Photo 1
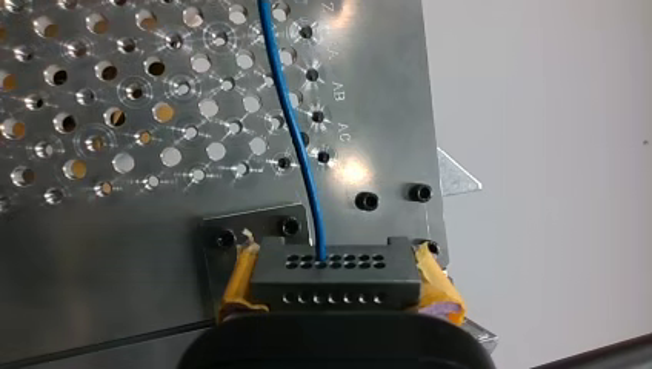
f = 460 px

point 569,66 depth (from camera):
11.9 in.
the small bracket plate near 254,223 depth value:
8.6 in.
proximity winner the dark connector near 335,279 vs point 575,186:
The dark connector near 335,279.
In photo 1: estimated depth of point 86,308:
8.1 in.
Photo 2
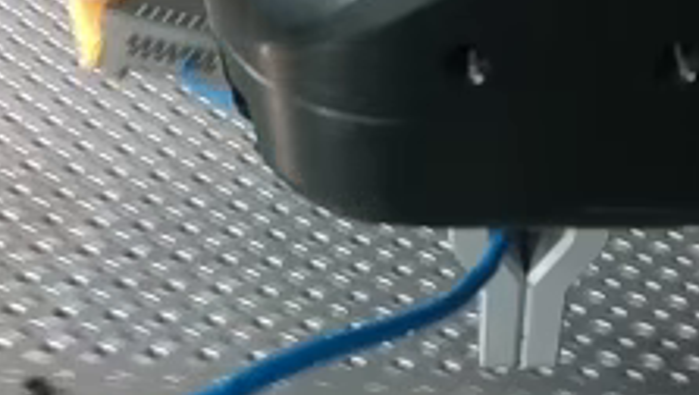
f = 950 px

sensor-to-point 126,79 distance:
22.0 in.
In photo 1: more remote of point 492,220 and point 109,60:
Point 492,220.
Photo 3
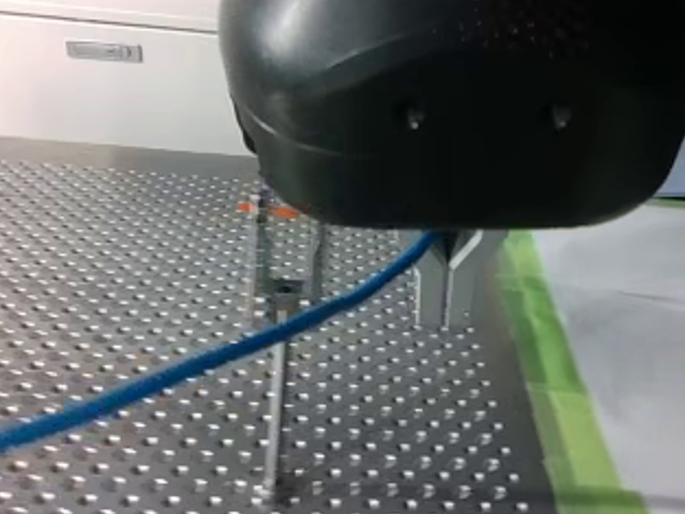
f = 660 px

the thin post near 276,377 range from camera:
12.2 in.
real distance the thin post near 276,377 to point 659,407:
10.8 in.
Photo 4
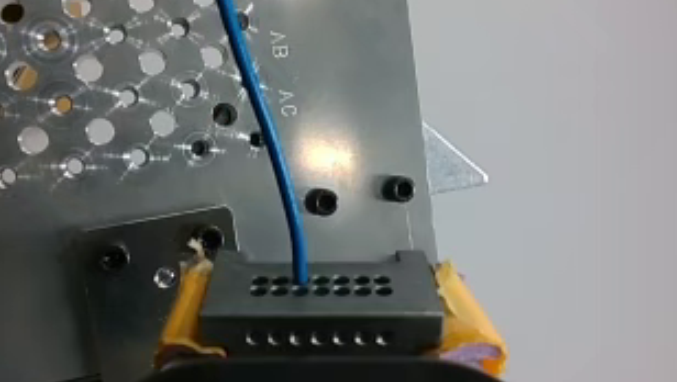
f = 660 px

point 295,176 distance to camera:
9.1 in.
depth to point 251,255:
9.0 in.
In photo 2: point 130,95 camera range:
21.5 in.
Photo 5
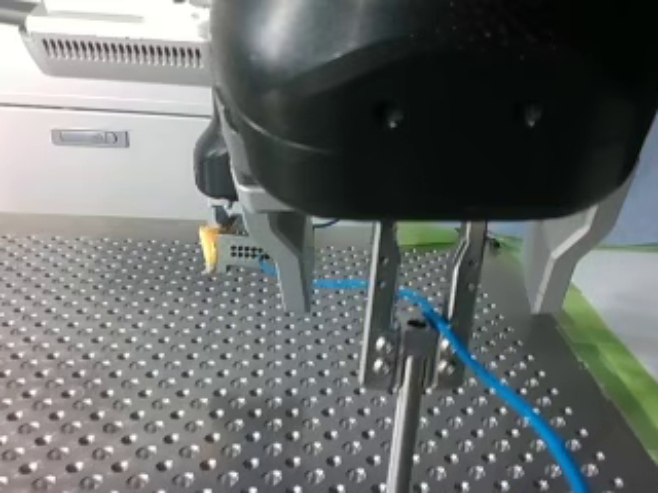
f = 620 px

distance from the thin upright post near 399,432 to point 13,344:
11.8 in.
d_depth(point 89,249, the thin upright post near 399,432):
14.1 in.
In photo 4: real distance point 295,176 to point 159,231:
2.0 in.
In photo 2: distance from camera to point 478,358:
15.6 in.
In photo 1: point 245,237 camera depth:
8.5 in.
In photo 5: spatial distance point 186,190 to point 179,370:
29.3 in.
